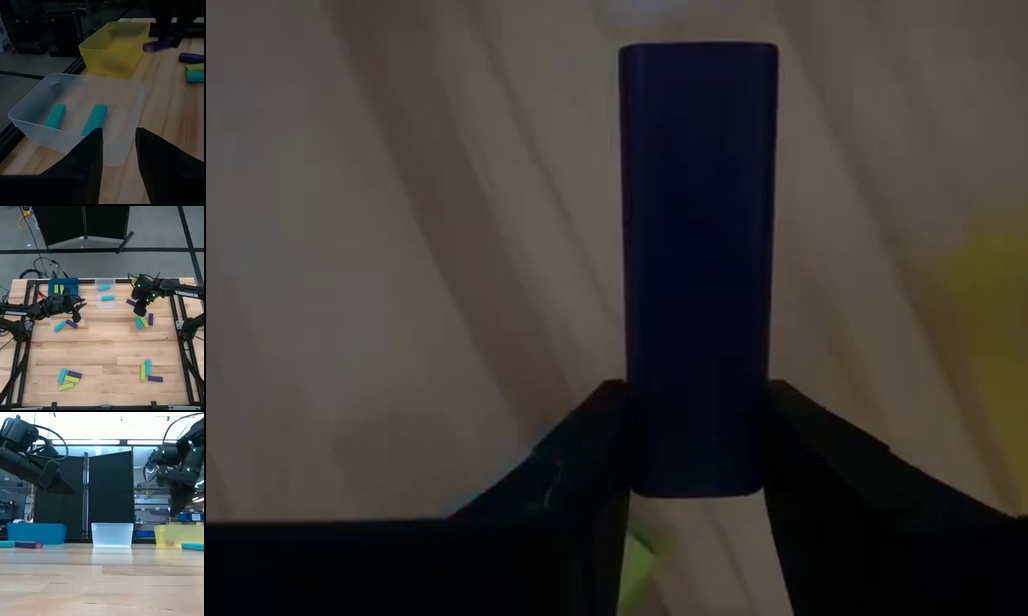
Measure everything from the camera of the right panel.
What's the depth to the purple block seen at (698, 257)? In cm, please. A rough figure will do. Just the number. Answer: 9
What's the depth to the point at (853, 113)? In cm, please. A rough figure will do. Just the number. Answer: 18
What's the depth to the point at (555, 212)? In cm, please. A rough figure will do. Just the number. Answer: 19
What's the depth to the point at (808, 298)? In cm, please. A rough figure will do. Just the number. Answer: 18
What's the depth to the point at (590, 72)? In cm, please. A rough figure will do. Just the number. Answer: 19
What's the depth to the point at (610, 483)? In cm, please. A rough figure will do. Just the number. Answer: 8
